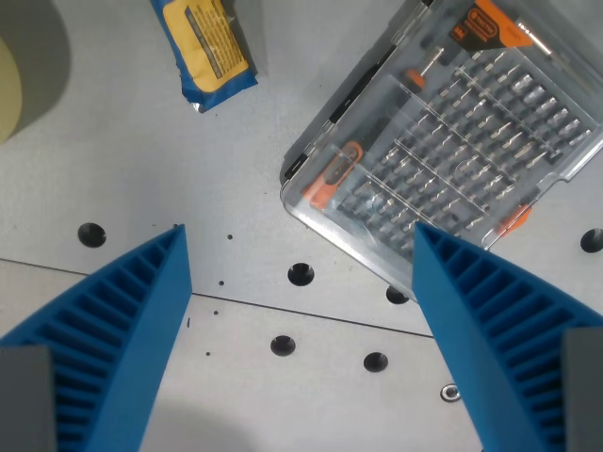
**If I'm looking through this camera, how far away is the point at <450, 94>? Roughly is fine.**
32 centimeters

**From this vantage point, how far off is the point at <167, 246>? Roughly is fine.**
14 centimeters

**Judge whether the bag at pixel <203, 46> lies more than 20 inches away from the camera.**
no

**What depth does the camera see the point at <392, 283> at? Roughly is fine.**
37 centimeters

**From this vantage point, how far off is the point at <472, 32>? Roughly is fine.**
30 centimeters

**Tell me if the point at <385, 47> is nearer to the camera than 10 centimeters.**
no

